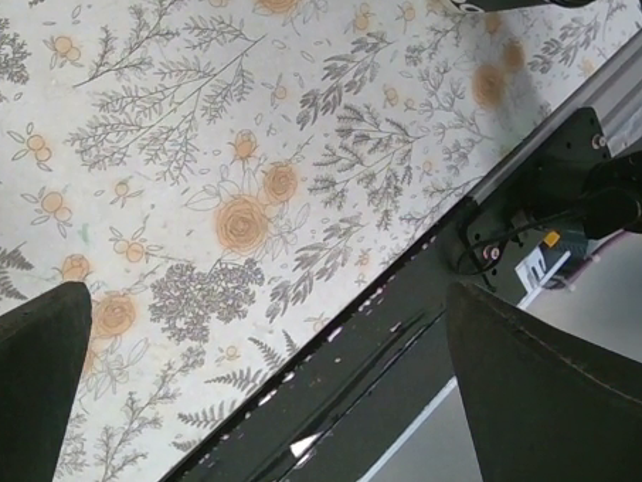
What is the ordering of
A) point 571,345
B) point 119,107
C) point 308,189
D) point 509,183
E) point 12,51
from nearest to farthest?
point 571,345
point 12,51
point 119,107
point 308,189
point 509,183

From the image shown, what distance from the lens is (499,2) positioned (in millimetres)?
451

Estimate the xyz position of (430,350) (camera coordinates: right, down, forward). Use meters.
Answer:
(0.092, 0.093, 0.534)

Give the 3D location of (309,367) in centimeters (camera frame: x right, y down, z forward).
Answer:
(-1.0, 9.7, 47.4)

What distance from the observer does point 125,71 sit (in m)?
0.371

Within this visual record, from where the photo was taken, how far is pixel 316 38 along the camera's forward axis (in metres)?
0.441

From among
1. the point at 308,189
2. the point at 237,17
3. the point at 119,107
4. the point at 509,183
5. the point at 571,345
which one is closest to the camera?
the point at 571,345

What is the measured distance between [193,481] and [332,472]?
117 mm

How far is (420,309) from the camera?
0.525 meters

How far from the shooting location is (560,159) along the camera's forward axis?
1.851 feet

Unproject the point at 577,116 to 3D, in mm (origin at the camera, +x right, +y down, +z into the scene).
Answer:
(243, -118, 589)

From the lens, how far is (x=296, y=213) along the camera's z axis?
0.451 m

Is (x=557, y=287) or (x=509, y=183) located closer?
(x=509, y=183)

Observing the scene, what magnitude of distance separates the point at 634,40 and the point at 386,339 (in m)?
0.415

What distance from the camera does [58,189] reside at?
35.9 cm

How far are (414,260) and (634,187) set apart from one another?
17.1cm

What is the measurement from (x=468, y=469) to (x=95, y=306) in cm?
38.1

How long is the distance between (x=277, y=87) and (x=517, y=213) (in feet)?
0.837

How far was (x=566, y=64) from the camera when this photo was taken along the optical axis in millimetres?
587

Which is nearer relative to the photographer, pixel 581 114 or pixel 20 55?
pixel 20 55

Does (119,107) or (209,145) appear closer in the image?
(119,107)

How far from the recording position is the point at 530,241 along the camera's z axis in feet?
1.878

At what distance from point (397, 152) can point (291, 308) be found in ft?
0.498
